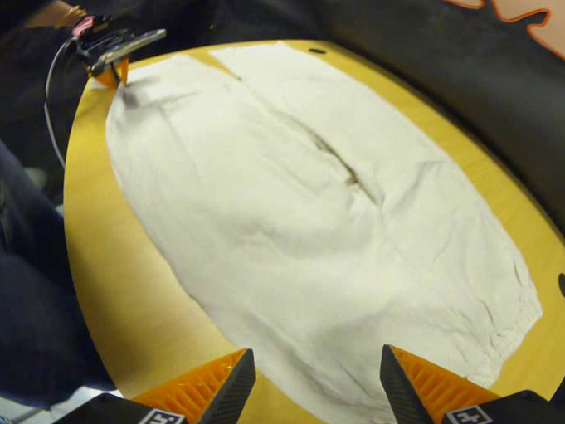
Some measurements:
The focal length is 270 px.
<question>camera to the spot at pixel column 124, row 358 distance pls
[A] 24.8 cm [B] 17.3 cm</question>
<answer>B</answer>
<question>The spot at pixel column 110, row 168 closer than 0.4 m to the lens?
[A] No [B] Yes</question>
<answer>B</answer>
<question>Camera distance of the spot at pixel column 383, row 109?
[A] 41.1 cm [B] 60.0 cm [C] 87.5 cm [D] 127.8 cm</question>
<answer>A</answer>
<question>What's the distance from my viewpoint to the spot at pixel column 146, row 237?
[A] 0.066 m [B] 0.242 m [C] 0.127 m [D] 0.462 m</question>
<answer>B</answer>
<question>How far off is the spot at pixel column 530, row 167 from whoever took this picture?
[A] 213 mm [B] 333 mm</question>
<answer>B</answer>
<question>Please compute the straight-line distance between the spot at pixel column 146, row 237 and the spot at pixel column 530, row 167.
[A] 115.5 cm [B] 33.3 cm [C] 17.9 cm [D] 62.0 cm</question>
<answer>D</answer>
